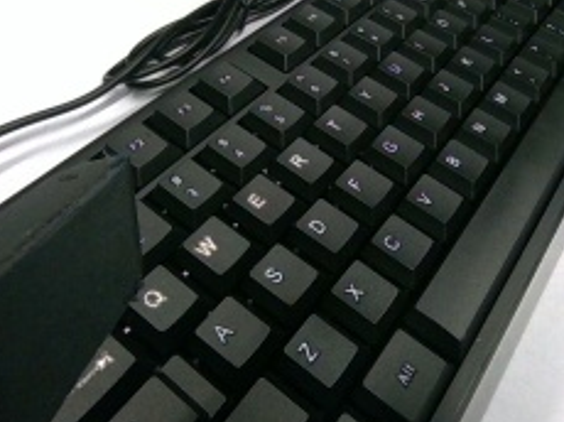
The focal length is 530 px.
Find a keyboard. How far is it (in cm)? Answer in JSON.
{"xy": [361, 158], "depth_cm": 17.1}
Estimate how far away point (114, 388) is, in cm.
11.6
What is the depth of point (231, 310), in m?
0.130
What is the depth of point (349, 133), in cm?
17.2
